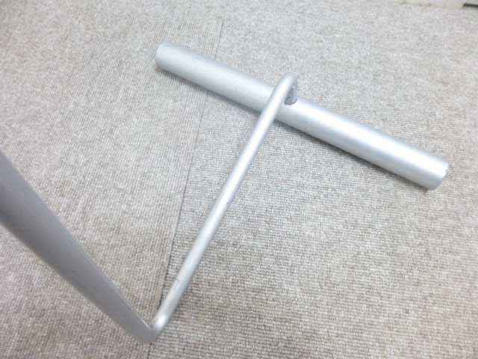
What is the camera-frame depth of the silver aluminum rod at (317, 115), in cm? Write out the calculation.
Opposite edges: (158, 48), (443, 178)
Actual size across the line of sight ≈ 32.9 cm
Size in pixels = √((443 − 158)² + (178 − 48)²) = 313 px
Focal length ≈ 350 px
Distance = focal length × actual size / size in pixels = 350 × 32.9 / 313 = 36.8 cm
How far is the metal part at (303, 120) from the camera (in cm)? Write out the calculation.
Opposite edges: (156, 50), (443, 178)
Actual size across the line of sight ≈ 32.9 cm
Size in pixels = √((443 − 156)² + (178 − 50)²) = 314 px
Distance = focal length × actual size / size in pixels = 350 × 32.9 / 314 = 36.7 cm
